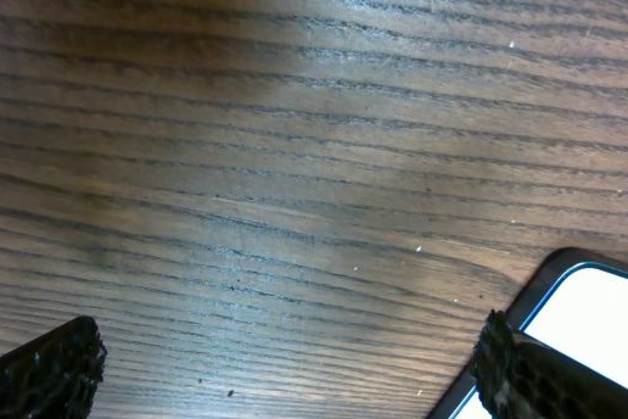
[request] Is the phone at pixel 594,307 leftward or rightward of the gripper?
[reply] right
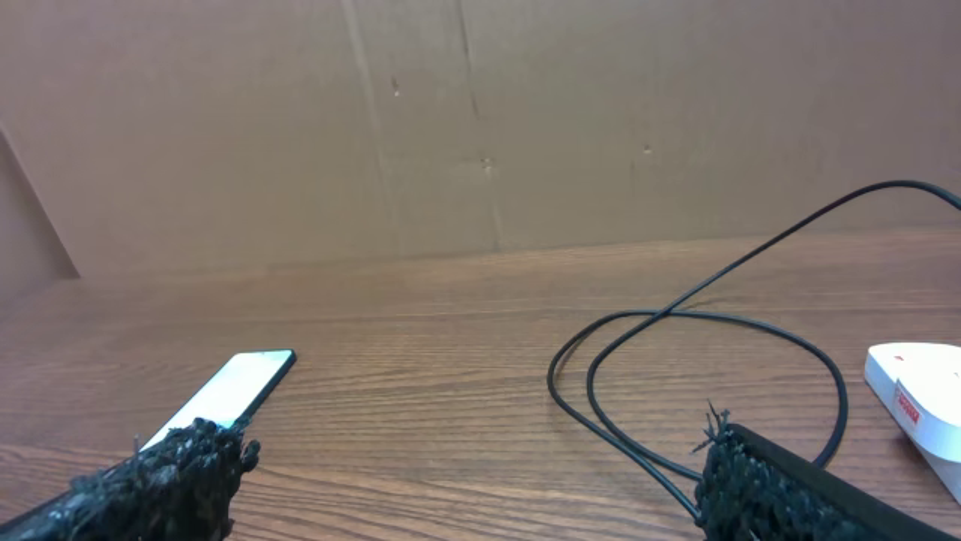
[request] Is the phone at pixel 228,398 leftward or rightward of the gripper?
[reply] left
